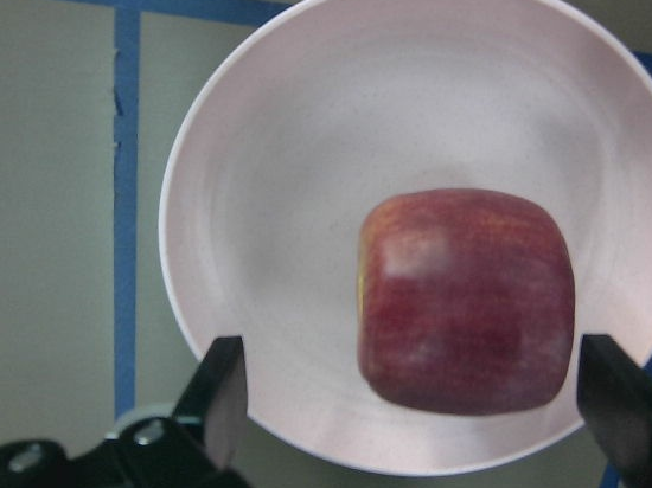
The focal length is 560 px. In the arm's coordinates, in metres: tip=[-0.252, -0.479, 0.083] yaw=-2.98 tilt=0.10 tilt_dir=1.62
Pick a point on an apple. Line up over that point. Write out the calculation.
Apple: pixel (467, 277)
Where the gripper would land: (410, 351)
Offset right in the image ~ 0.017 m
Offset up in the image ~ 0.021 m
Image right, in the arm's axes = (cos(yaw), sin(yaw)) = (cos(-2.98), sin(-2.98)) = (-0.987, -0.161)
Image up, in the arm's axes = (-sin(yaw), cos(yaw)) = (0.161, -0.987)
Move = offset right * image right + offset up * image up = 0.017 * (-0.987, -0.161) + 0.021 * (0.161, -0.987) = (-0.013, -0.023) m
New position = tip + move = (-0.252, -0.479) + (-0.013, -0.023) = (-0.265, -0.502) m
Distance to move = sqrt((-0.013)**2 + (-0.023)**2) = 0.026 m
Lined up to begin with (within 0.02 m)? 0.026 >= 0.02, so no
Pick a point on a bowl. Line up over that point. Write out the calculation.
Bowl: pixel (411, 79)
Where the gripper would land: (410, 351)
Offset right in the image ~ 0.004 m
Offset up in the image ~ 0.071 m
Image right, in the arm's axes = (cos(yaw), sin(yaw)) = (cos(-2.98), sin(-2.98)) = (-0.987, -0.161)
Image up, in the arm's axes = (-sin(yaw), cos(yaw)) = (0.161, -0.987)
Move = offset right * image right + offset up * image up = 0.004 * (-0.987, -0.161) + 0.071 * (0.161, -0.987) = (0.007, -0.071) m
New position = tip + move = (-0.252, -0.479) + (0.007, -0.071) = (-0.245, -0.550) m
Distance to move = sqrt(0.007**2 + (-0.071)**2) = 0.071 m
Lined up to begin with (within 0.02 m)? 0.071 >= 0.02, so no
